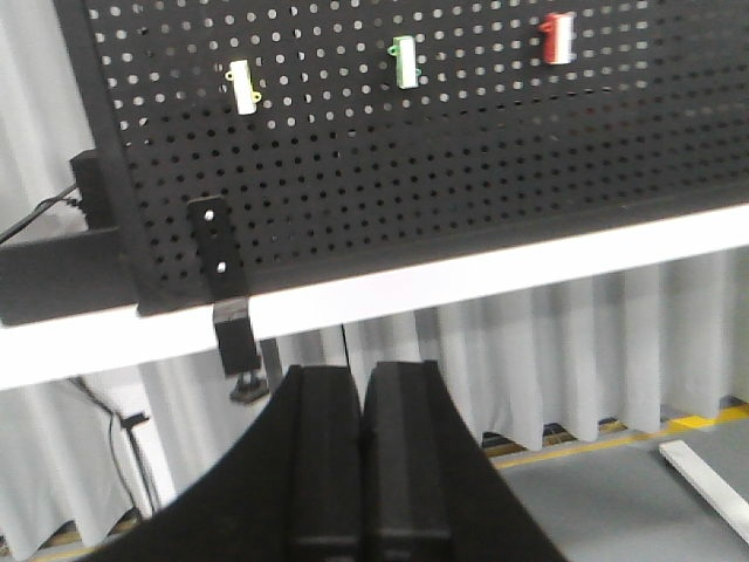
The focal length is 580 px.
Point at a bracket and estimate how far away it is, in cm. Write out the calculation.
Location: (208, 211)
Endpoints: (206, 198), (252, 401)
Size in pixels = sqrt((252 - 206)**2 + (401 - 198)**2) = 208 px
Physical size ~ 18.0 cm
Depth = focal length * physical size / size in pixels = 580 * 18.0 / 208 = 50.2 cm
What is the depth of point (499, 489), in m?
0.078
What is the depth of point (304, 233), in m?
0.494
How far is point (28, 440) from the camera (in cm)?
130.6
